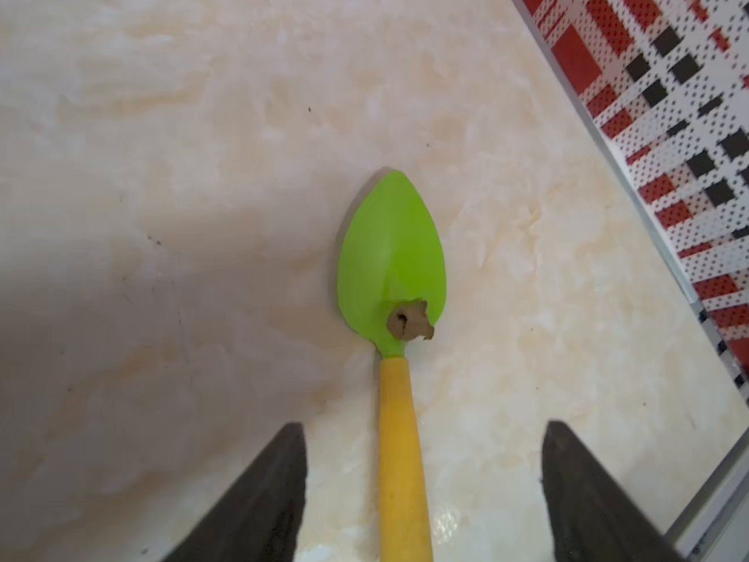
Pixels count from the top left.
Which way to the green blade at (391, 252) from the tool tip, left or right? Easy: left.
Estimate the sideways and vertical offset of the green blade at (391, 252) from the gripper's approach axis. It's 2.0cm to the left and 4.1cm down.
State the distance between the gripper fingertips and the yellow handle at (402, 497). Roughly 11.4cm.
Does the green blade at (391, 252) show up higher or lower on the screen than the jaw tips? In the photo, the green blade at (391, 252) appears higher than the jaw tips.
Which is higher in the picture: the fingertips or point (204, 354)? Point (204, 354) is higher in the picture.
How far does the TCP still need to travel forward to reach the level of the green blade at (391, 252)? It's 15.3cm.
